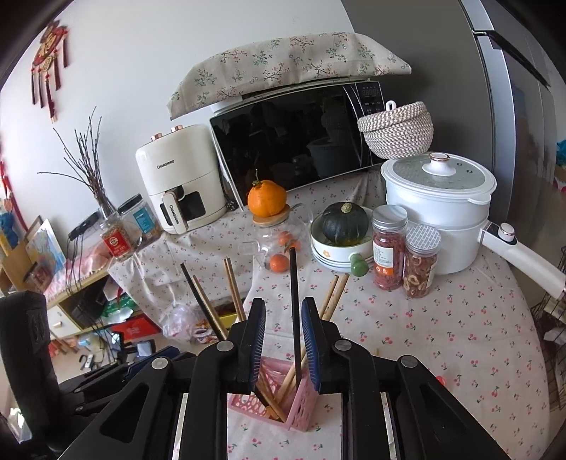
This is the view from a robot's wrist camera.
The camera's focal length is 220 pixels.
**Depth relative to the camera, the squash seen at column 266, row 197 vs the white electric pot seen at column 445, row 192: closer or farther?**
farther

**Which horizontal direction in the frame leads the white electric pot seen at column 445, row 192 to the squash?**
left

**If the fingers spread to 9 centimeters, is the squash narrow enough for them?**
yes

